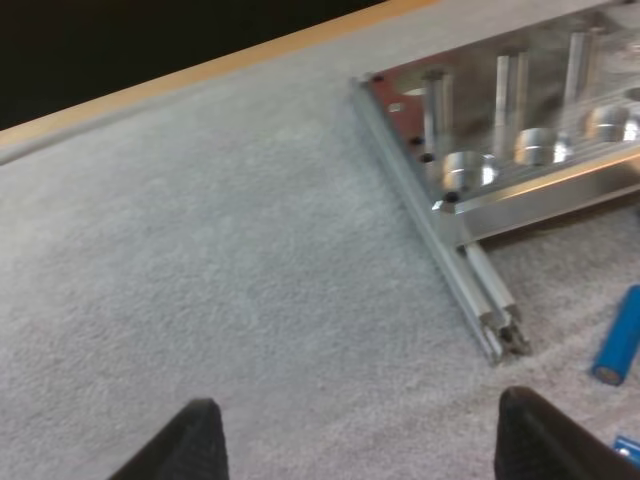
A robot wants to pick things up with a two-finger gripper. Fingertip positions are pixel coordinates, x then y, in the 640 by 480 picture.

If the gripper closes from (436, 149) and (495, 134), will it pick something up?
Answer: No

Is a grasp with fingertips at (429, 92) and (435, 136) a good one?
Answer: Yes

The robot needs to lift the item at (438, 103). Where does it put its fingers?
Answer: [[397, 111], [478, 115]]

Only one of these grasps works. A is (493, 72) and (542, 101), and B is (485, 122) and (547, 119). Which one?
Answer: A

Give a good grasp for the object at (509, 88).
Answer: [[481, 91], [539, 89]]

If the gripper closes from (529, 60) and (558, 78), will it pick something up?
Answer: No

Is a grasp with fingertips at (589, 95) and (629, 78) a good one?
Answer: No

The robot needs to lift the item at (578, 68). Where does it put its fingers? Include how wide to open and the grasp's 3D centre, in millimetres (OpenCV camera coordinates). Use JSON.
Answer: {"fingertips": [[565, 60], [597, 78]], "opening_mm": 33, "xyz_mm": [179, -131, 442]}

